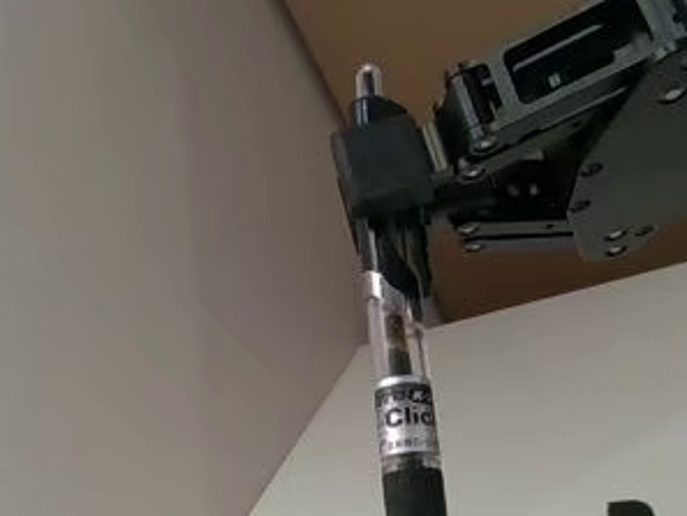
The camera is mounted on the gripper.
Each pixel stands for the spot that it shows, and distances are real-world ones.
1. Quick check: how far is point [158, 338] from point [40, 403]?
They're about 110 millimeters apart.
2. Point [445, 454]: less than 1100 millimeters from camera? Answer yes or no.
Yes.
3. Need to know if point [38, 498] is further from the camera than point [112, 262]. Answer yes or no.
No.
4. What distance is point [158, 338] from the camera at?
I'd estimate 664 millimeters.
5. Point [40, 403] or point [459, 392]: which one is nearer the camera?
Point [40, 403], it seems.
